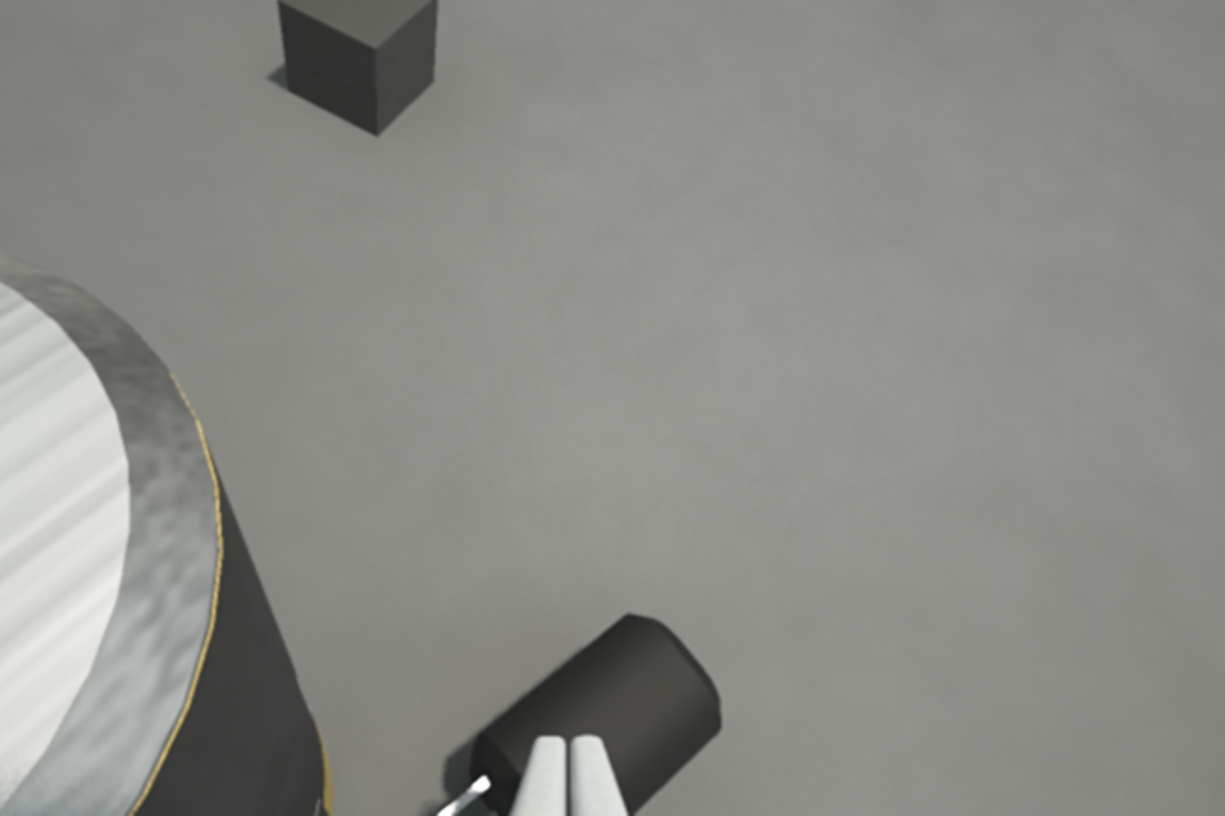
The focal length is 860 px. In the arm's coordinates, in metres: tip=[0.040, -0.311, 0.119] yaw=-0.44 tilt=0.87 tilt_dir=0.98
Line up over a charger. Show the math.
Charger: at (613, 703)
Where the gripper would land if it went straight down: (541, 802)
Offset right in the picture ≈ 0.013 m
Offset up in the picture ≈ 0.015 m
Picture right, in the arm's axes = (cos(yaw), sin(yaw)) = (cos(-0.44), sin(-0.44)) = (0.905, -0.426)
Picture up, in the arm's axes = (-sin(yaw), cos(yaw)) = (0.426, 0.905)
Move = offset right * picture right + offset up * picture up = 0.013 * (0.905, -0.426) + 0.015 * (0.426, 0.905) = (0.018, 0.008) m
New position = tip + move = (0.040, -0.311) + (0.018, 0.008) = (0.058, -0.303) m
Length of the move = sqrt(0.018^2 + 0.008^2) = 0.01970 m
Lined up before the move (within 0.02 m)? 0.01970 < 0.02, so yes
